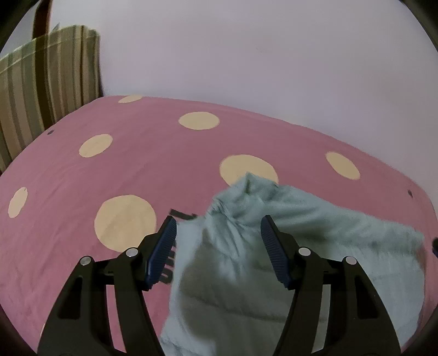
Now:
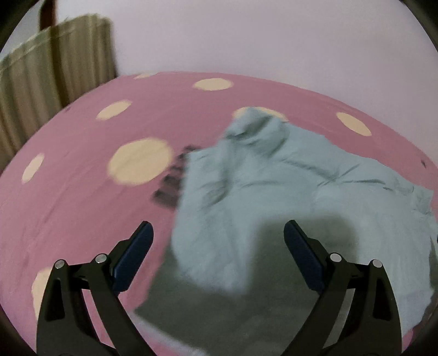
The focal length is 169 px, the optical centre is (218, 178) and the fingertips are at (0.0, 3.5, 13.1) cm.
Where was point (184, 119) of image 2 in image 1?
[169, 172]
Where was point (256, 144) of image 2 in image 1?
[246, 218]
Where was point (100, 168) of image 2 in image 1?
[88, 223]
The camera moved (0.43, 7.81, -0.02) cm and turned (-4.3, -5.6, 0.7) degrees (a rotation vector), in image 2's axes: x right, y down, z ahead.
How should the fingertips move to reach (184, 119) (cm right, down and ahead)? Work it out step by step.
In image 1: (169, 172)
Lens distortion: too large to triangulate
Estimated depth ≈ 30.1 cm
Right of the camera ≈ -6.5 cm
Down from the camera ≈ -11.1 cm
Offset = (right, down, depth) - fingertips = (-6.5, -11.1, 30.1) - (0.0, 3.5, 13.1) = (-6.5, -14.6, 17.0) cm
Between the fingers? no
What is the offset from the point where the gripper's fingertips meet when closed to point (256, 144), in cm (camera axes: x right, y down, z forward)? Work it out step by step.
In image 1: (246, 218)
Lens distortion: small
With the camera's turn undone = (246, 218) rotated by (4.3, 5.6, -0.7) degrees = (263, 205)
Shift in y = 205 - 144 = 61 px
Pixels from centre = 205 - 178 = 27 px
Depth = (focal length * move down - pixels from centre * move ahead) / shift = (169 * 7.81 - 27 * (-0.02)) / 61 = (1319.89 - (-0.54)) / 61 = 1320.43 / 61 = 21.6 cm
Right of the camera ≈ 5.0 cm
Down from the camera ≈ -4.5 cm
Offset = (right, down, depth) - fingertips = (5.0, -4.5, 21.6) - (0.0, 3.5, 13.1) = (5.0, -8.0, 8.5) cm
Between the fingers? no
